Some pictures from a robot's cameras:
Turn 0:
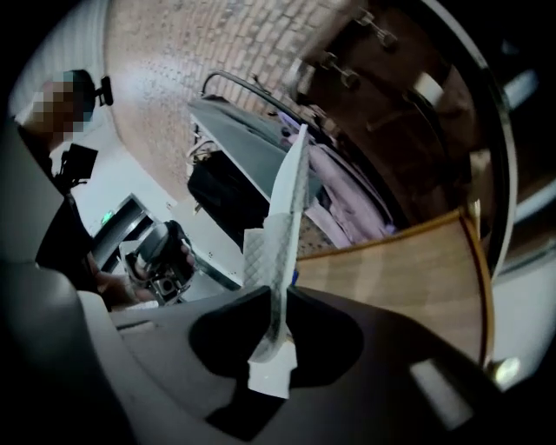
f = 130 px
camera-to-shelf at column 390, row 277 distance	21 centimeters
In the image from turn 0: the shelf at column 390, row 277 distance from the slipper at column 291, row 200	27 centimeters
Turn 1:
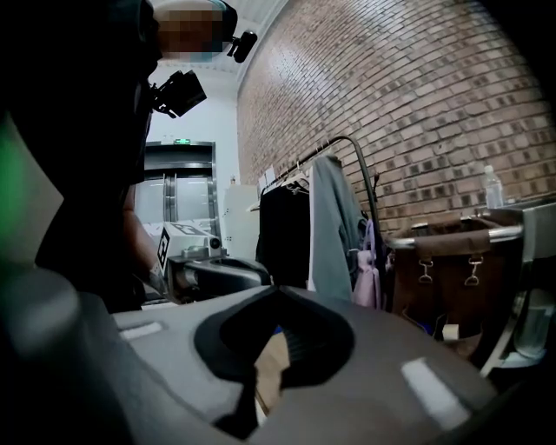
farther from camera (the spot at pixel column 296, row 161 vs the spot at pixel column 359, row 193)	the spot at pixel column 296, row 161
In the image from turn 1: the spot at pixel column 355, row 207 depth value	66 centimeters
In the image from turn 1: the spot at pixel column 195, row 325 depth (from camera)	4 centimeters
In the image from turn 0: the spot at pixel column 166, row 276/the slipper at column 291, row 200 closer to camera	the slipper at column 291, row 200
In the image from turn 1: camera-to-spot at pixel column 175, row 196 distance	208 centimeters
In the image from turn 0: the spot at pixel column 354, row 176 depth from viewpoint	37 centimeters
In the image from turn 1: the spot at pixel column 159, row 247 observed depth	17 centimeters
